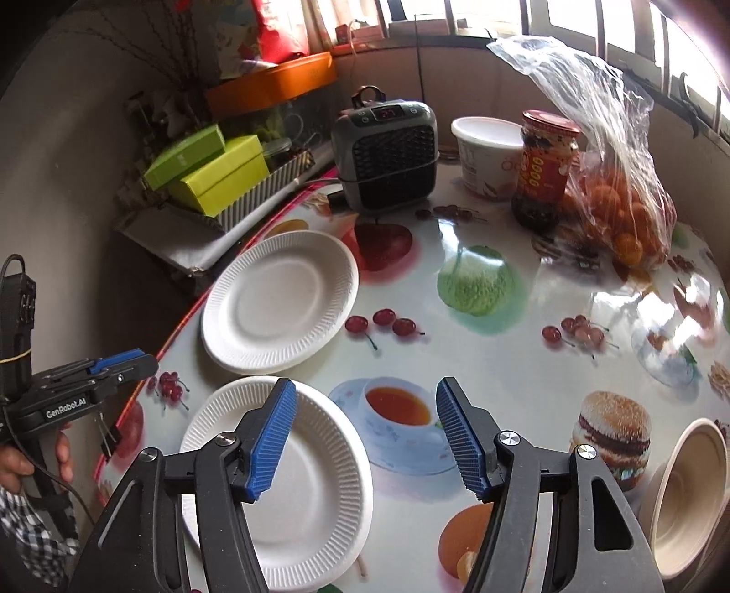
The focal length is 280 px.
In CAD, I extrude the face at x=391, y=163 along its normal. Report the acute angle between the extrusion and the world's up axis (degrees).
89
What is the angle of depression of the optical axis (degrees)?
50
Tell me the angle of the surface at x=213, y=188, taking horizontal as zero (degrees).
88
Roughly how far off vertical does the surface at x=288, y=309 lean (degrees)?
88
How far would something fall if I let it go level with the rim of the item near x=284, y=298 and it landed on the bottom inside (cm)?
1.4
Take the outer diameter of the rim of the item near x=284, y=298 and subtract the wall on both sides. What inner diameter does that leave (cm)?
16.0
